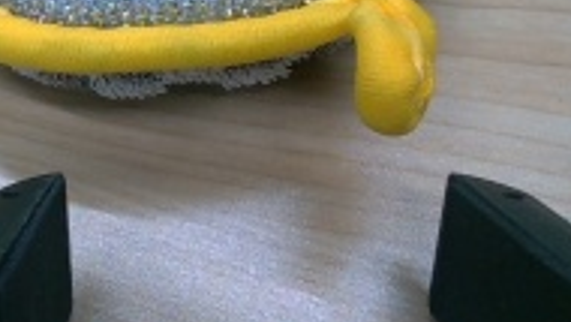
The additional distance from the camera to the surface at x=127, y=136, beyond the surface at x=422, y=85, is 0.027m.
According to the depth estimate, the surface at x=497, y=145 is 0.130m from the camera.
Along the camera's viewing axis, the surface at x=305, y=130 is 0.127m out.
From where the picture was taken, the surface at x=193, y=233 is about 0.113m away.
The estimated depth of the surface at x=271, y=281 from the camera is 0.110m.
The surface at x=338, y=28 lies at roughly 0.107m from the camera.
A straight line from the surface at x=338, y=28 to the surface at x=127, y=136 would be 0.044m long.
